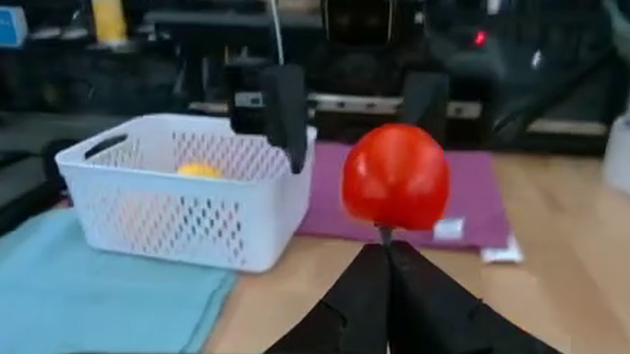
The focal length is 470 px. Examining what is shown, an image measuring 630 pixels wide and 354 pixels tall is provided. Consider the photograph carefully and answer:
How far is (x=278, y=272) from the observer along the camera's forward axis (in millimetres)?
382

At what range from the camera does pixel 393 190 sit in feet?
0.316

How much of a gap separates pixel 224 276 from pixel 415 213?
11.63 inches

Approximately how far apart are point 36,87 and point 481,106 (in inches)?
158.83

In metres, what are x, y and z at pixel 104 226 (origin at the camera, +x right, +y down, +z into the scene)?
(-0.169, 0.040, 0.388)

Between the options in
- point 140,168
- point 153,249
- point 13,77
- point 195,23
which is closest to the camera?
point 153,249

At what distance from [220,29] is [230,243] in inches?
30.41

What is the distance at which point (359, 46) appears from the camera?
31.8 centimetres

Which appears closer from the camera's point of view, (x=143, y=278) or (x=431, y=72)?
(x=431, y=72)

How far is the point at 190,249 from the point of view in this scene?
1.229ft

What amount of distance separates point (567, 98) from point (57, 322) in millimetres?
625

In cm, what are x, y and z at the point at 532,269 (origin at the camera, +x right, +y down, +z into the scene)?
(18.3, 7.8, 38.1)

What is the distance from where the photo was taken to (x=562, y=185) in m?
0.545

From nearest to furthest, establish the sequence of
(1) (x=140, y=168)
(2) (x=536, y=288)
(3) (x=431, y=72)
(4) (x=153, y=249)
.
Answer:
(3) (x=431, y=72) → (2) (x=536, y=288) → (4) (x=153, y=249) → (1) (x=140, y=168)

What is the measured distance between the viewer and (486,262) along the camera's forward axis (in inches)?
15.46

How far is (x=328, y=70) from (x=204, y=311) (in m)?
0.189

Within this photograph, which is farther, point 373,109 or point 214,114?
point 214,114

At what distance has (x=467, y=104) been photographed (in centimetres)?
30.0

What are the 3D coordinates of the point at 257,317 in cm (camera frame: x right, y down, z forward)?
(-4.0, 9.9, 33.1)

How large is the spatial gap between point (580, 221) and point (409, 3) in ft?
1.012

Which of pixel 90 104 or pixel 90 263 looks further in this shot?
pixel 90 104

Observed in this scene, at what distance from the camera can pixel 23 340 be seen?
309 mm

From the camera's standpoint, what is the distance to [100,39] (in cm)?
193.5
